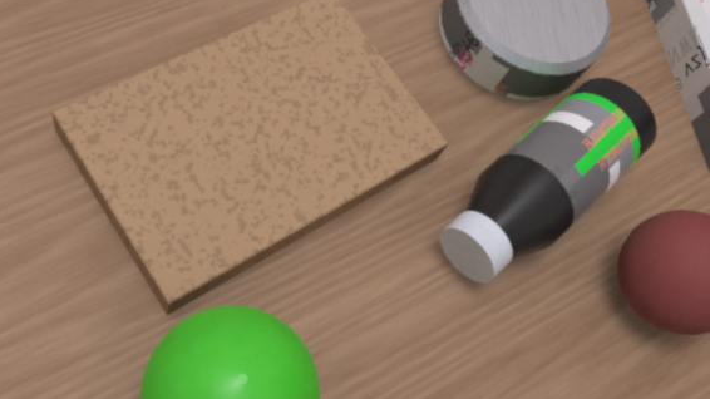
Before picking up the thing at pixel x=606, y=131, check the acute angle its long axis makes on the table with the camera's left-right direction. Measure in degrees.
44
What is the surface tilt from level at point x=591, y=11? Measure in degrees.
0
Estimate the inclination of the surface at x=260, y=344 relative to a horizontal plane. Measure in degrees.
24
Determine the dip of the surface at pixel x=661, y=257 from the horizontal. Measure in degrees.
52
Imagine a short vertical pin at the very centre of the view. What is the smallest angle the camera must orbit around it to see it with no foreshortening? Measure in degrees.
62
